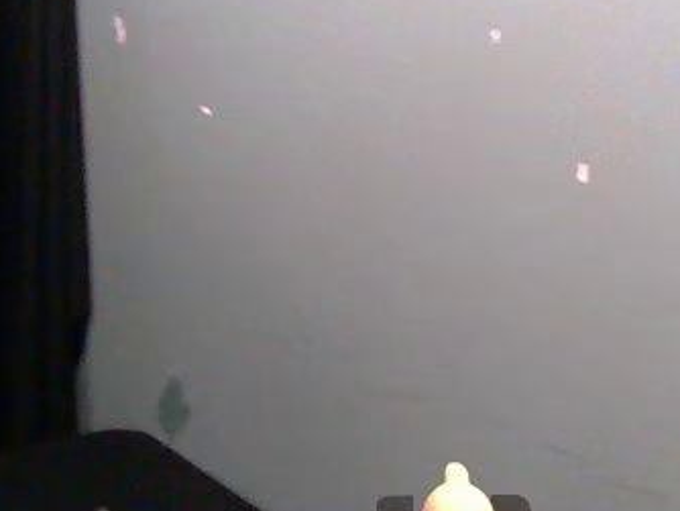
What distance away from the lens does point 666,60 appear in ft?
1.44

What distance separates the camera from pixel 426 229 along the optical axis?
591mm

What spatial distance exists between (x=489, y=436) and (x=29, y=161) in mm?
672

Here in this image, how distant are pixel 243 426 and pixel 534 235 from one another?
1.302ft

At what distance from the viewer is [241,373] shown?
789 mm

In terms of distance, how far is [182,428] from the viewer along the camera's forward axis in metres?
0.88

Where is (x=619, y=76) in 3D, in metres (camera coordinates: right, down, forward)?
(0.166, -0.106, 0.463)

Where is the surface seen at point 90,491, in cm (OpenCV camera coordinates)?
(-23.9, 22.8, 79.2)

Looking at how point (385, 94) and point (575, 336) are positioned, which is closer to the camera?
point (575, 336)

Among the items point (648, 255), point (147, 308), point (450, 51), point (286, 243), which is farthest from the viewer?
point (147, 308)

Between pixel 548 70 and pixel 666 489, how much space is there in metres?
0.27

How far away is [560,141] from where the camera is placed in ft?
1.63

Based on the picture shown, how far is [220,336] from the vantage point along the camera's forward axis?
2.666ft

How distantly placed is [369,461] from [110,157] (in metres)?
0.51

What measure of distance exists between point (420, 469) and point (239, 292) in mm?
265

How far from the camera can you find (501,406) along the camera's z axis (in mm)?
548

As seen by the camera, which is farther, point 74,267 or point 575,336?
point 74,267

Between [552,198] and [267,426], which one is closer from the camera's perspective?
[552,198]

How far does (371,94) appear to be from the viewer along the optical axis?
624 millimetres

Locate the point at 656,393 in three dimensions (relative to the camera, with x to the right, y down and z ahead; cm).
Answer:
(18.8, 8.2, 45.8)

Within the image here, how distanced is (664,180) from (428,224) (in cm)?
18.8

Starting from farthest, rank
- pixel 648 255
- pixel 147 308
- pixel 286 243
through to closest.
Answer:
pixel 147 308
pixel 286 243
pixel 648 255

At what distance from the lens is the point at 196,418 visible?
2.821 ft
